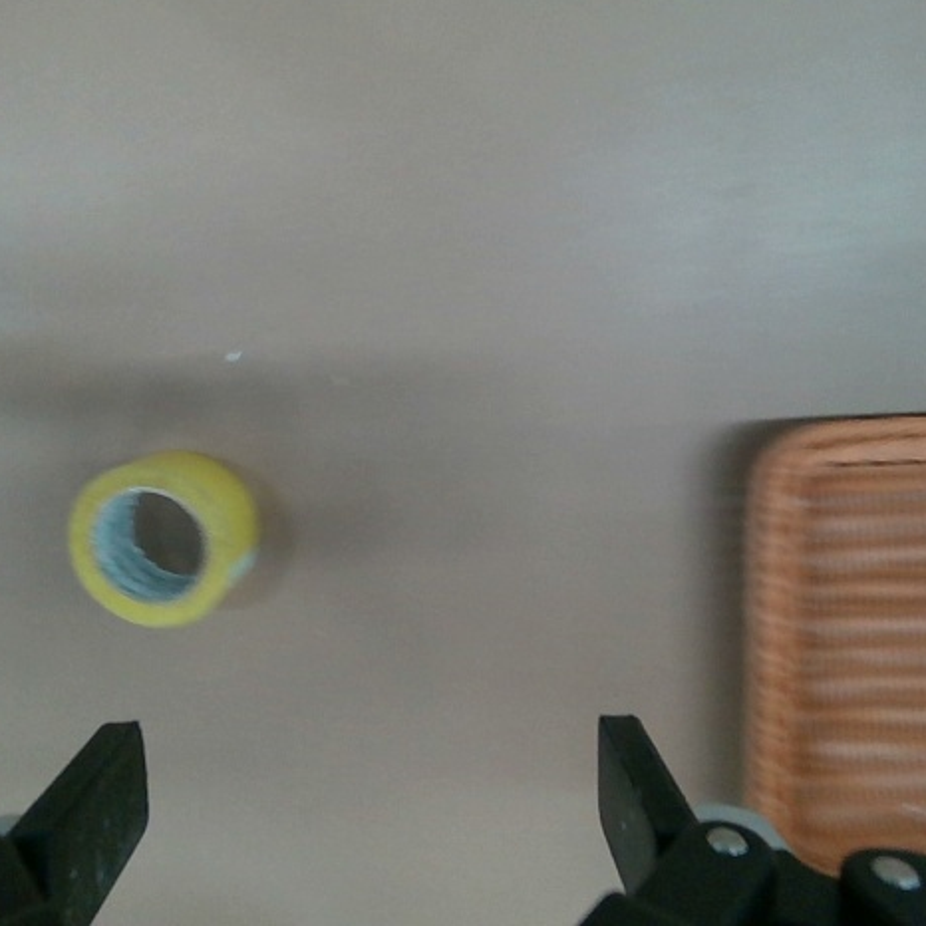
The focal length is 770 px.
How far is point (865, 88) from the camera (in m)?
0.417
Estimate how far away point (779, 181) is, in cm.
43.2
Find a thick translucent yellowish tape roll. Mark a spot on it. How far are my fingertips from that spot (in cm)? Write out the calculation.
Where the fingertips would meet: pixel (373, 732), depth ≈ 16.4 cm
Thick translucent yellowish tape roll: pixel (152, 597), depth ≈ 49.3 cm
Forward = object depth - fingertip depth = 49.3 - 16.4 = 32.9 cm
Right of the fingertips ≈ -16.4 cm
Down from the fingertips ≈ 3.3 cm
Straight-line distance = sqrt(forward^2 + right^2 + down^2) = sqrt(32.9^2 + (-16.4)^2 + 3.3^2) = 36.9 cm
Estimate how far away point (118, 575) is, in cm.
49.6
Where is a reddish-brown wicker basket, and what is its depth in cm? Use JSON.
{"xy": [903, 533], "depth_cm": 45.6}
